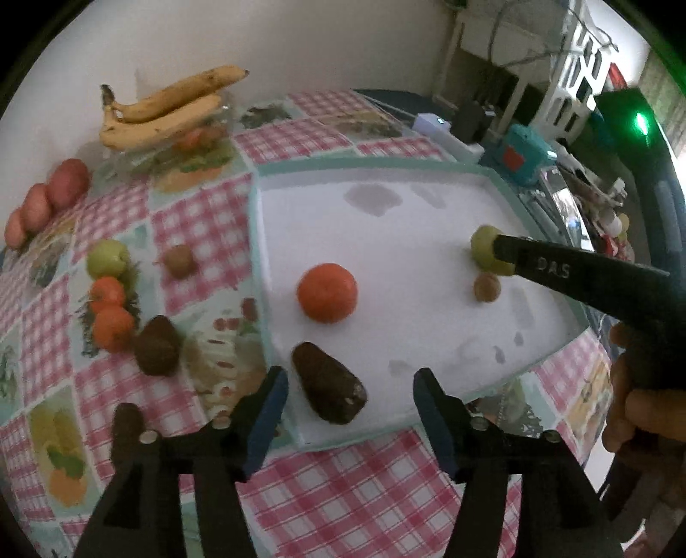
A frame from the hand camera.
Given the white tray and the orange at column 327, row 291, the farther one from the lens is the white tray.
The 3D distance between the orange at column 327, row 291 and the white tray at column 418, row 314 comes to 0.077m.
The estimated width of the orange at column 327, row 291 is 0.038m.
